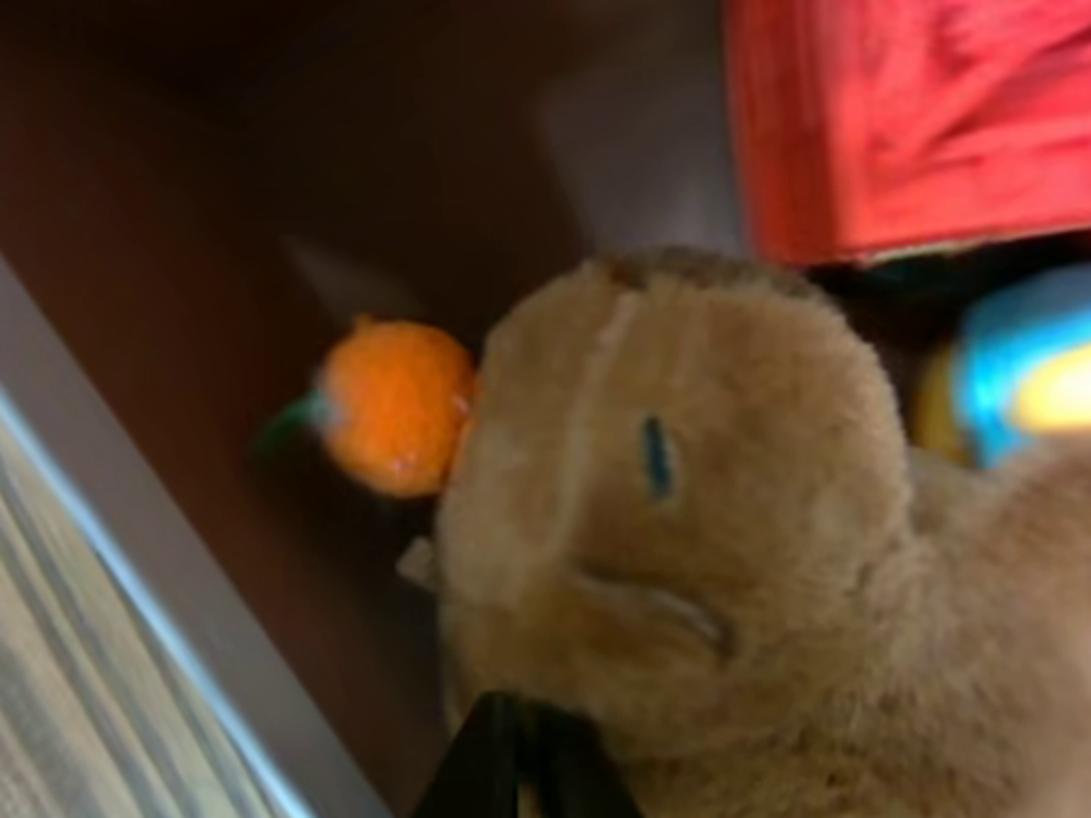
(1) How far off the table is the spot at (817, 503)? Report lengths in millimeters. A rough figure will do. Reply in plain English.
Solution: Its height is 73 millimeters.
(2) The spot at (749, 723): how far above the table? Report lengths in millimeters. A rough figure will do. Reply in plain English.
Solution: It's 81 millimeters up.
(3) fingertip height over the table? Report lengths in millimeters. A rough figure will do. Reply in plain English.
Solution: I'd estimate 73 millimeters.
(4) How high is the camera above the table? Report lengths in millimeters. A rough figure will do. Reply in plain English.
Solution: It's 156 millimeters up.
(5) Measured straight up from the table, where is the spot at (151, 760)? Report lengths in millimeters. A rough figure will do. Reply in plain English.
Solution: It's 0 millimeters up.
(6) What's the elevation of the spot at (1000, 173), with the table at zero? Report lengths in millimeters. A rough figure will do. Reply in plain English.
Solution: It's 65 millimeters up.
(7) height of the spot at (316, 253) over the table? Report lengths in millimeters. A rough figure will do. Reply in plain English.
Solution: It's 0 millimeters up.
